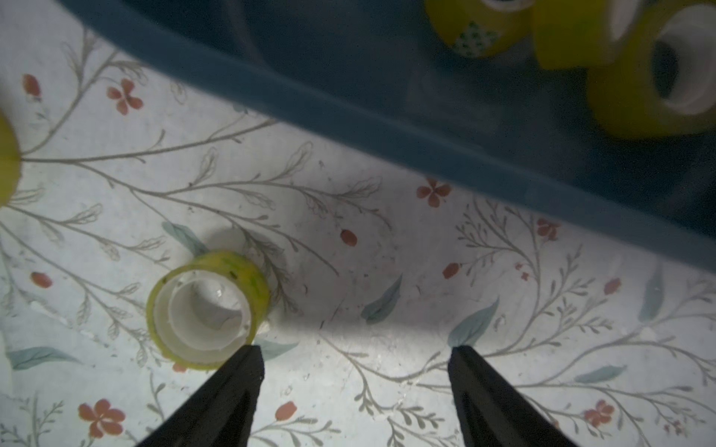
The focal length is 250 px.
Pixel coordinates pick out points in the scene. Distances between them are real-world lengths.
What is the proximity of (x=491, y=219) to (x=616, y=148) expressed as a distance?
63 millimetres

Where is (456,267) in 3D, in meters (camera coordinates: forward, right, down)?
(0.118, 0.048, 0.021)

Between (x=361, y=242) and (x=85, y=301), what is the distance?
124mm

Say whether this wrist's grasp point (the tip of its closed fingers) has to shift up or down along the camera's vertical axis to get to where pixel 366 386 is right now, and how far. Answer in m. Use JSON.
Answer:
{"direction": "down", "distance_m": 0.026}

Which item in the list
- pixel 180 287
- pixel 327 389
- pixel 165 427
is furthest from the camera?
pixel 327 389

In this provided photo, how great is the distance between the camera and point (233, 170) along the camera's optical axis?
107 millimetres

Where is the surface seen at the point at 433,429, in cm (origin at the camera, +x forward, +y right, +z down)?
(12.9, 4.1, 10.2)

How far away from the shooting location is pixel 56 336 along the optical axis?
0.362 ft

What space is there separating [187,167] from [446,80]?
0.113 meters

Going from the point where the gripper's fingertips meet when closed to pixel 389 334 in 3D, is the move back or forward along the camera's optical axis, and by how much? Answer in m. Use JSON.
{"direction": "forward", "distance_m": 0.026}

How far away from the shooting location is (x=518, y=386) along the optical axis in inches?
5.12

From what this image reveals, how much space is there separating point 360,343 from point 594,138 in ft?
0.452

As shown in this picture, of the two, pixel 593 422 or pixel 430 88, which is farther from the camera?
pixel 593 422

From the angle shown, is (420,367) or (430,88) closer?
(430,88)

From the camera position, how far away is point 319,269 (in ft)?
0.374

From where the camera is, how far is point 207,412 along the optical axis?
0.067 metres

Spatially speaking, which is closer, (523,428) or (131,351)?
(523,428)

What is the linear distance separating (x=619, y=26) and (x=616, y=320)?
128 millimetres

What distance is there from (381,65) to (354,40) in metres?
0.013

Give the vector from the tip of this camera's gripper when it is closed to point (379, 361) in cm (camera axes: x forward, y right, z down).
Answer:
(2.7, 1.2, 1.4)

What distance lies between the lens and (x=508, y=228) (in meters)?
0.118

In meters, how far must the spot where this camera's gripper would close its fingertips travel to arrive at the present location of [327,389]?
0.040

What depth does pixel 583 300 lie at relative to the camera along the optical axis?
0.415 ft

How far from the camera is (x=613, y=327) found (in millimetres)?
130

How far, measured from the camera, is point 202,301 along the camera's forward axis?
112 millimetres

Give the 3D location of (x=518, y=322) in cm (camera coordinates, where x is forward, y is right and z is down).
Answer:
(12.5, 8.2, 4.8)

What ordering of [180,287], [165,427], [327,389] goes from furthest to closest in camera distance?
[327,389], [180,287], [165,427]
